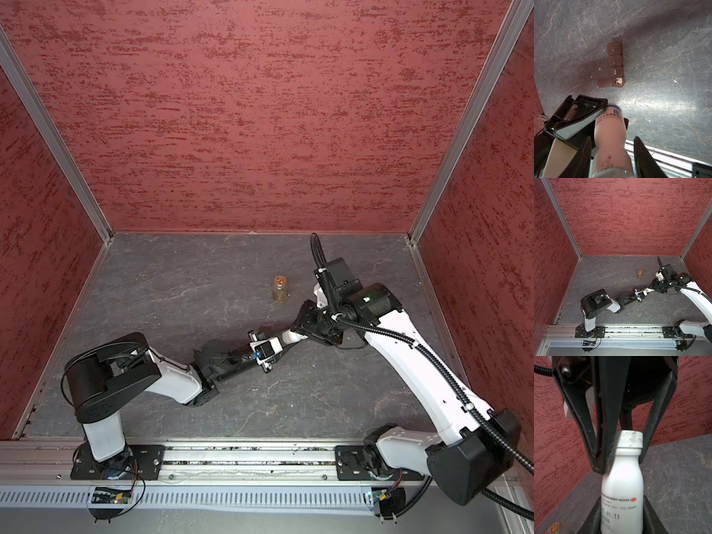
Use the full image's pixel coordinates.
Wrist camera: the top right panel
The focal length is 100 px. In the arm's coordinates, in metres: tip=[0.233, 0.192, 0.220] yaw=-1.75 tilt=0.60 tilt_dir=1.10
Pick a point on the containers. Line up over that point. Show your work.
Containers: pixel (615, 61)
Spot straight below the gripper: (610, 143)
Gap right in the picture ≈ -0.101 m, ignoring height (the point only appears right of the landing spot because of the viewpoint)
Gap up in the picture ≈ 0.055 m
Picture right, in the arm's axes = (cos(yaw), sin(yaw)) = (cos(-1.75), sin(-1.75)) = (-0.178, -0.984)
Picture up, in the arm's axes = (-sin(yaw), cos(yaw)) = (0.984, -0.178)
Move = gap right * picture right + gap up * picture up = -0.101 * (-0.178, -0.984) + 0.055 * (0.984, -0.178) = (0.072, 0.090) m
Goal = tip + move = (0.233, 0.192) + (0.072, 0.090) = (0.305, 0.282) m
Distance to move = sqrt(0.072^2 + 0.090^2) = 0.115 m
Lined up before the move (within 0.02 m)? 0.115 >= 0.02, so no
